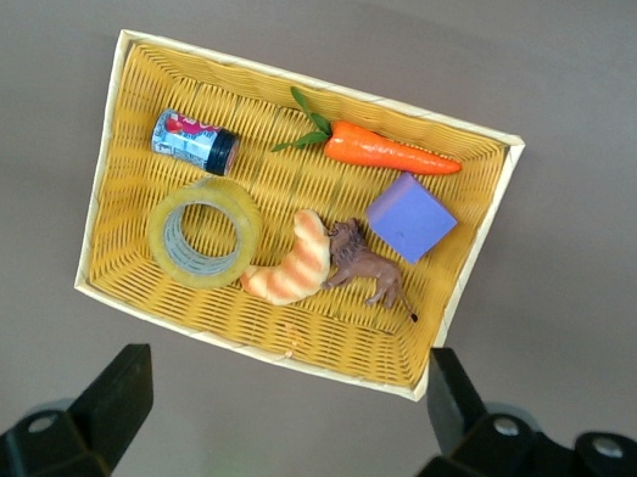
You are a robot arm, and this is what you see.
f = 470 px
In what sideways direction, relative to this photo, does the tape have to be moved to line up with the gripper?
Right
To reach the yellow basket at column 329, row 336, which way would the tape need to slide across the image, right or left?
Right
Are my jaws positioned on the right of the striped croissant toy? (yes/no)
Yes
